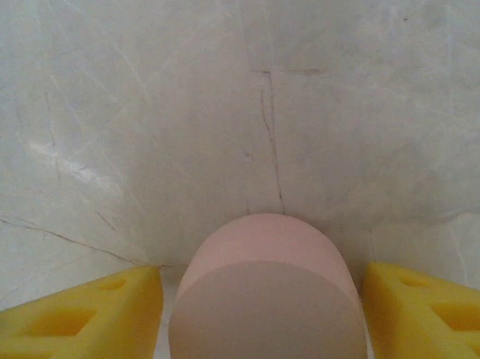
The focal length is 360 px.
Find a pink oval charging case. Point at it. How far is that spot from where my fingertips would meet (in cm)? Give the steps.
Where the fingertips would meet: pixel (260, 284), depth ~ 9.3 cm
Pink oval charging case: pixel (268, 289), depth ~ 6.5 cm
Forward = object depth - fingertip depth = 6.5 - 9.3 = -2.8 cm
Right of the fingertips ~ 0.1 cm
Down from the fingertips ~ -1.0 cm
Total distance = sqrt(forward**2 + right**2 + down**2) = sqrt((-2.8)**2 + 0.1**2 + (-1.0)**2) = 3.0 cm
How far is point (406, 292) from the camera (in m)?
0.073
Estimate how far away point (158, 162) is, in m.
0.087
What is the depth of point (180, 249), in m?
0.094
